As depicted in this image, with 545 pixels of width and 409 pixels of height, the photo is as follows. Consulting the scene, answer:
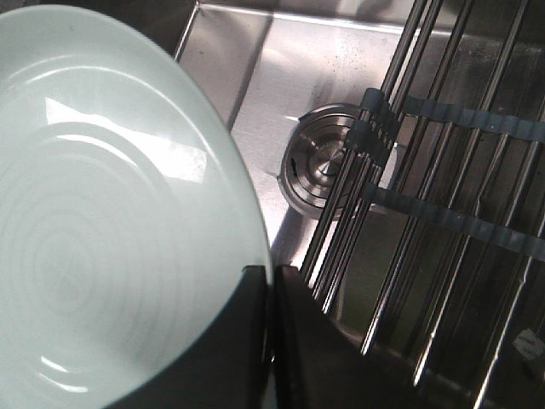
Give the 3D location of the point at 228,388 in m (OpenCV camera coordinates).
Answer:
(-0.007, 0.028, 0.061)

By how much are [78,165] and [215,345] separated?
0.106 m

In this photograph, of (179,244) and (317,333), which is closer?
(317,333)

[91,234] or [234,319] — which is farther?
[91,234]

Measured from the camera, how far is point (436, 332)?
28.8 cm

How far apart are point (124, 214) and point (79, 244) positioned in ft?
0.075

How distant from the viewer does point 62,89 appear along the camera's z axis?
15.6 centimetres

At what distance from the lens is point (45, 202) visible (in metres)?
0.158

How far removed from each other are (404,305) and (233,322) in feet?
1.110

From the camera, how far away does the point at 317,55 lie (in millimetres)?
512

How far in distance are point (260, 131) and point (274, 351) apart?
17.24 inches

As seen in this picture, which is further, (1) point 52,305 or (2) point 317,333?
(1) point 52,305

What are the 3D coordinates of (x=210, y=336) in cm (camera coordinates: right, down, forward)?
(-1.2, 2.7, 7.9)

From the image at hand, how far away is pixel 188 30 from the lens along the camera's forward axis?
0.609 meters

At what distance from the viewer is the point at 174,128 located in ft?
0.457

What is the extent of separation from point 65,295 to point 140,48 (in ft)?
0.312

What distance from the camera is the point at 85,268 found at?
154mm

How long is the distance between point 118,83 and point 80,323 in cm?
8.9

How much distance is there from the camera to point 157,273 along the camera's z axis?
0.475ft

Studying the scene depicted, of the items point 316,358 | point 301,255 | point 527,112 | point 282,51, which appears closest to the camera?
point 316,358

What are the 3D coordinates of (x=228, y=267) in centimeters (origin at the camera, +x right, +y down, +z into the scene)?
(-1.5, 2.4, 13.4)

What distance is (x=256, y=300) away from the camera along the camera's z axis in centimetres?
9.3

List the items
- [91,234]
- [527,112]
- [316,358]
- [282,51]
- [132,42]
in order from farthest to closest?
[282,51], [527,112], [91,234], [132,42], [316,358]
